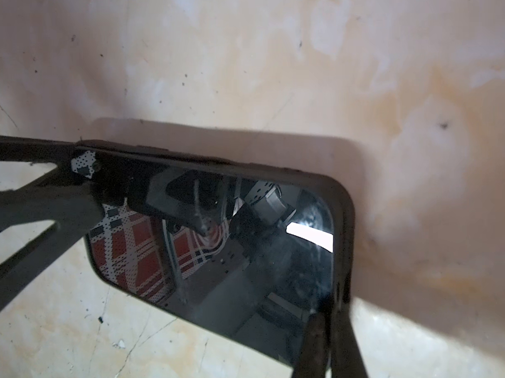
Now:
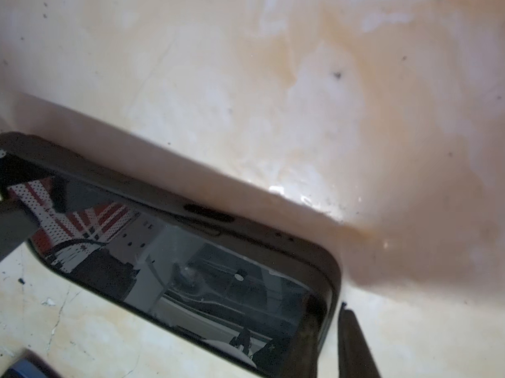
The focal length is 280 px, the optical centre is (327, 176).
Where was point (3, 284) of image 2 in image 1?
[82, 322]
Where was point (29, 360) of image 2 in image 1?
out of view
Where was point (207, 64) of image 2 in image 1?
[317, 118]
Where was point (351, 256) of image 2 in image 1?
[449, 312]
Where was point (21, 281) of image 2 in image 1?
[100, 319]
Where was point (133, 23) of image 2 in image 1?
[256, 86]
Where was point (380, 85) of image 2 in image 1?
[489, 133]
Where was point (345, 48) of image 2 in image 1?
[453, 101]
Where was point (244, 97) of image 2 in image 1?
[348, 146]
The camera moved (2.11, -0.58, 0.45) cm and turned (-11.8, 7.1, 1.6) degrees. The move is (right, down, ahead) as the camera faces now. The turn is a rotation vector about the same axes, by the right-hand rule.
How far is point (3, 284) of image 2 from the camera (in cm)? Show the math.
Same point in image 1: (82, 322)
Lens distortion: small, but non-square pixels can throw off triangulation
Estimated depth ≈ 18.3 cm
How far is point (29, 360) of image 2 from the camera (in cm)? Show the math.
Same point in image 1: out of view, so can't triangulate
Estimated depth ≈ 22.3 cm
